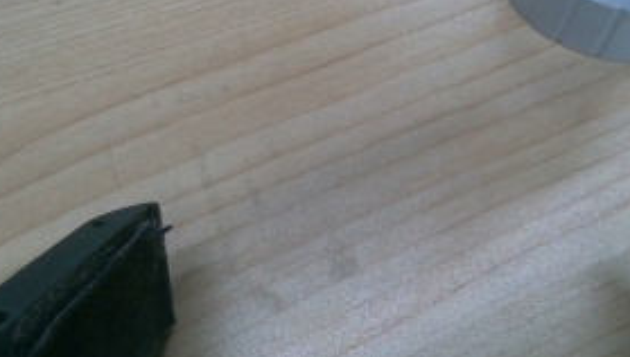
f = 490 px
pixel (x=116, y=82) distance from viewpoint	12.6 cm
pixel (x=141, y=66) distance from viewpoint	12.8 cm
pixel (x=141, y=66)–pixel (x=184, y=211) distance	4.3 cm
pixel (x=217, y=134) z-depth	11.6 cm
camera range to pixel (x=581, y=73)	11.6 cm
